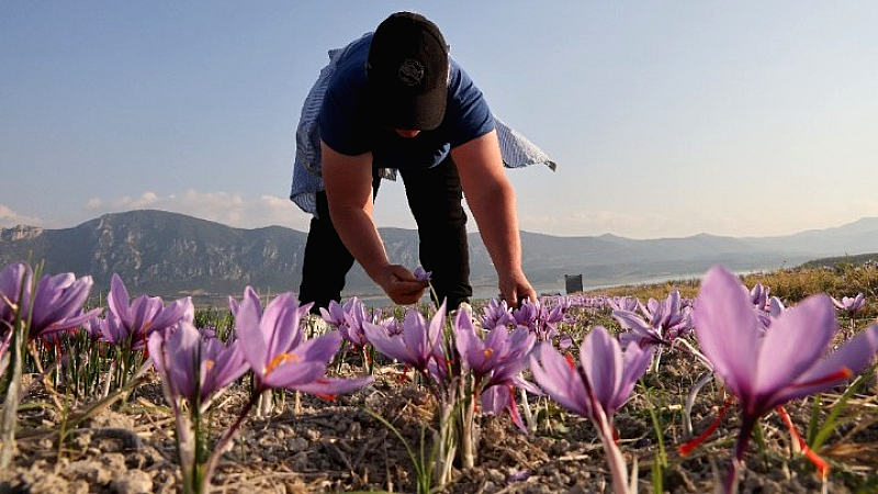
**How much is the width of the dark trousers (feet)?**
Around 1.6 ft.

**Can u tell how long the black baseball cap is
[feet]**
Around 0.8 ft.

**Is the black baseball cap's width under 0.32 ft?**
No.

